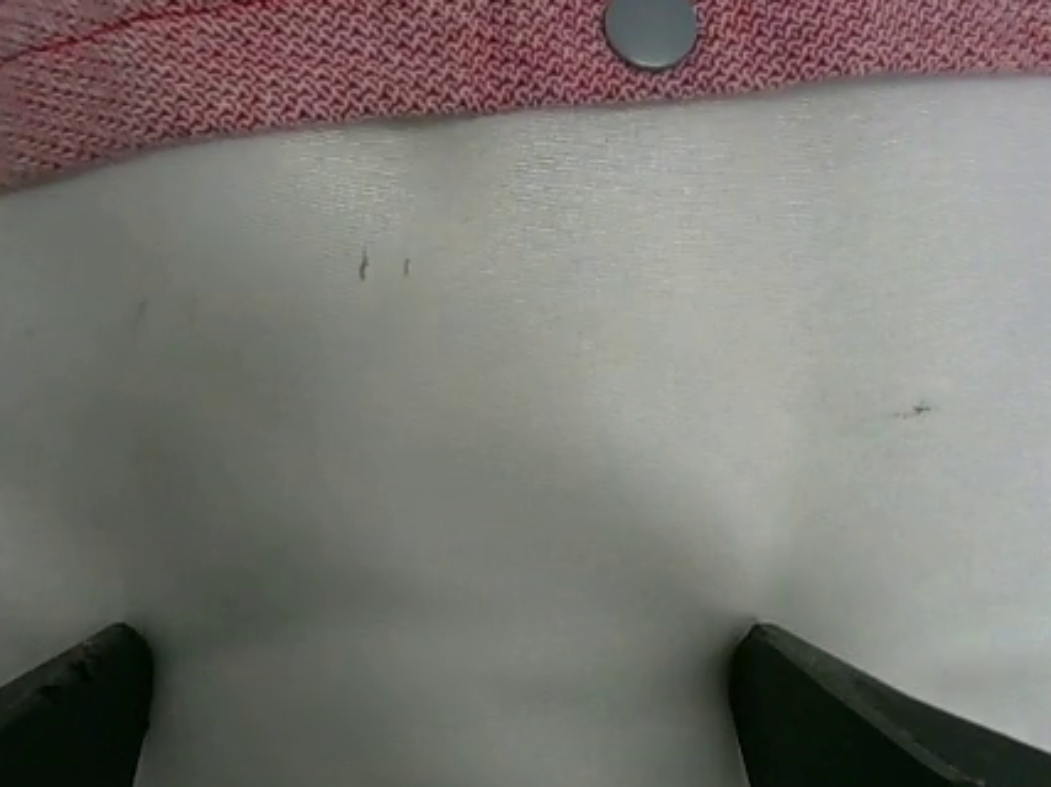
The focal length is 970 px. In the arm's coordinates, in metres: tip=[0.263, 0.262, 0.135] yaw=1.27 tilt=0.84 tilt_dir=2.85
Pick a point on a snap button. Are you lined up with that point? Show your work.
Snap button: pixel (648, 23)
Going straight down, the gripper lands at: (437, 647)
Error right in the image ≈ 0.029 m
Error up in the image ≈ 0.088 m
Image right, in the arm's axes = (cos(yaw), sin(yaw)) = (cos(1.27), sin(1.27)) = (0.296, 0.955)
Image up, in the arm's axes = (-sin(yaw), cos(yaw)) = (-0.955, 0.296)
Move = error right · image right + error up · image up = 0.029 · (0.296, 0.955) + 0.088 · (-0.955, 0.296) = (-0.075, 0.054) m
New position = tip + move = (0.263, 0.262) + (-0.075, 0.054) = (0.188, 0.316) m
Distance to move = √((-0.075)² + 0.054²) = 0.092 m
Lined up (within 0.02 m)? 0.092 ≥ 0.02, so no
